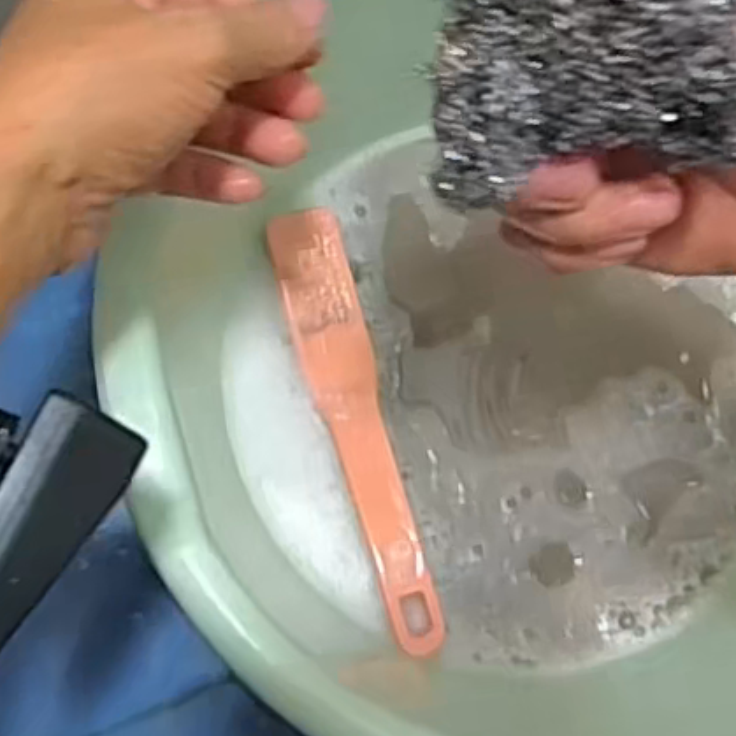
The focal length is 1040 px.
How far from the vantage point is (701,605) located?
0.532m

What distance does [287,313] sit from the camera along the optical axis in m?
0.537

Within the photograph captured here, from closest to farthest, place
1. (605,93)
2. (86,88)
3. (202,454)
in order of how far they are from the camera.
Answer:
(605,93) < (86,88) < (202,454)

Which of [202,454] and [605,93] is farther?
[202,454]

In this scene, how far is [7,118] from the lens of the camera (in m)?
0.245

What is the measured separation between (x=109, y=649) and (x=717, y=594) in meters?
0.304

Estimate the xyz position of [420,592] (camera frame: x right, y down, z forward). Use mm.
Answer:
(26, 107, 514)

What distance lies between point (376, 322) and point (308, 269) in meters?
0.052

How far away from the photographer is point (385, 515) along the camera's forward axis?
1.720ft

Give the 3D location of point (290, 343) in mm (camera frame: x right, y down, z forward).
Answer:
(-40, -13, 538)

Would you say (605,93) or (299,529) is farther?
(299,529)

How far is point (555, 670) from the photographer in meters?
0.524

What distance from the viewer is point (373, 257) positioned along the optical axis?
0.569 meters

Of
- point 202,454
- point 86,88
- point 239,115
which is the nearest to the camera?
point 86,88

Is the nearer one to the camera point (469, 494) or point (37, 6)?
point (37, 6)

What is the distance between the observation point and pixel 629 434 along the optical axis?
556mm

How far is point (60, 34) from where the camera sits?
26.7cm

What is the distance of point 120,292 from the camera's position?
16.26 inches

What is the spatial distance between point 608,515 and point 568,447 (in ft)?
0.131

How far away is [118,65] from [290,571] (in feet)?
1.026

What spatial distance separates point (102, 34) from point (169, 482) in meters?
0.177

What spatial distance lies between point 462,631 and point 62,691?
195mm

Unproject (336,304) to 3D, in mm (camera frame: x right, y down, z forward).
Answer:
(-16, -33, 538)
